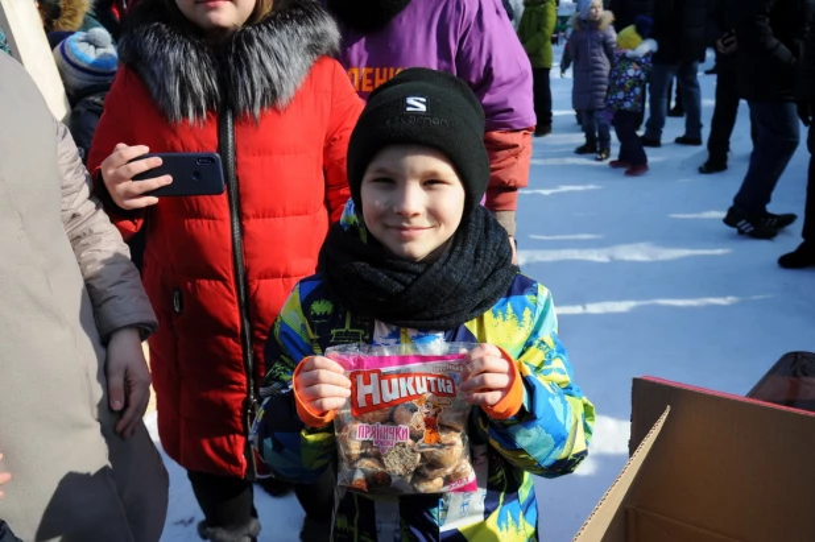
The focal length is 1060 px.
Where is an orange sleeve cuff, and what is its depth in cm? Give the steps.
Location: (305, 410)
Endpoints: (294, 369), (319, 426)
Apparent size = √((319 - 294)² + (426 - 369)²) = 62 px
Physical size ≈ 7.9 cm
Depth = focal length × physical size / apparent size = 1060 × 7.9 / 62 = 135.1 cm
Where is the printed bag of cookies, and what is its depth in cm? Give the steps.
Location: (404, 420)
Endpoints: (396, 347), (412, 492)
Apparent size = √((412 - 396)² + (492 - 347)²) = 146 px
Physical size ≈ 18.6 cm
Depth = focal length × physical size / apparent size = 1060 × 18.6 / 146 = 135.0 cm
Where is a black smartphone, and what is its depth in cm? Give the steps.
Location: (186, 174)
Endpoints: (131, 161), (223, 176)
Apparent size = √((223 - 131)² + (176 - 161)²) = 93 px
Physical size ≈ 14.9 cm
Depth = focal length × physical size / apparent size = 1060 × 14.9 / 93 = 169.8 cm
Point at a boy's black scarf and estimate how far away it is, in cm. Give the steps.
Location: (420, 280)
Endpoints: (327, 282), (517, 272)
Apparent size = √((517 - 327)² + (282 - 272)²) = 190 px
Physical size ≈ 25.7 cm
Depth = focal length × physical size / apparent size = 1060 × 25.7 / 190 = 143.4 cm
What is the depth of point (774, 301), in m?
3.444
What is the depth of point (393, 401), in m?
1.344
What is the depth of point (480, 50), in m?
2.031
